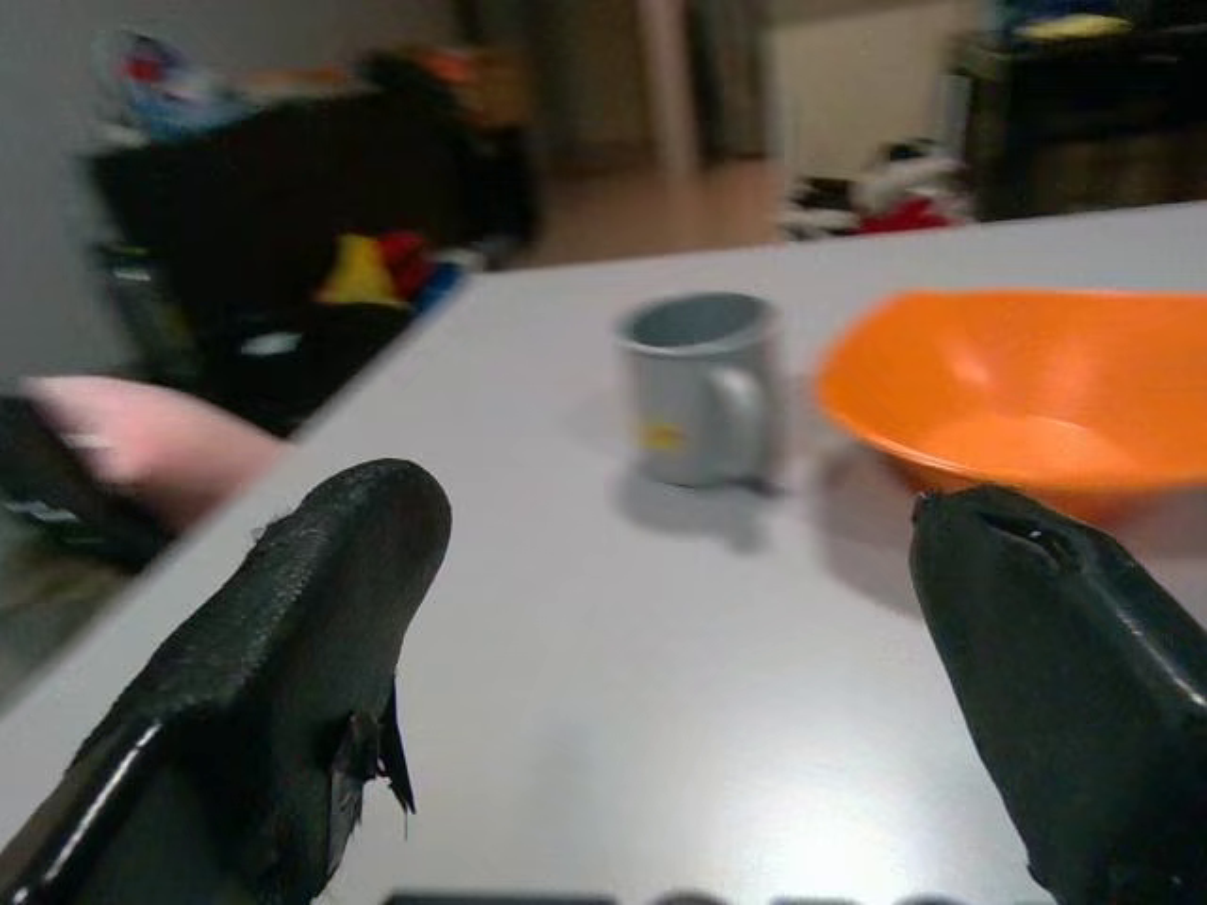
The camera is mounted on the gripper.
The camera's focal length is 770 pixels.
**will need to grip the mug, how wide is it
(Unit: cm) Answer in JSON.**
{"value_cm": 6.8}

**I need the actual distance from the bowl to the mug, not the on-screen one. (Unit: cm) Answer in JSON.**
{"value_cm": 17.7}

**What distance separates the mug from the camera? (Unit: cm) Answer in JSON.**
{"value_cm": 36.0}

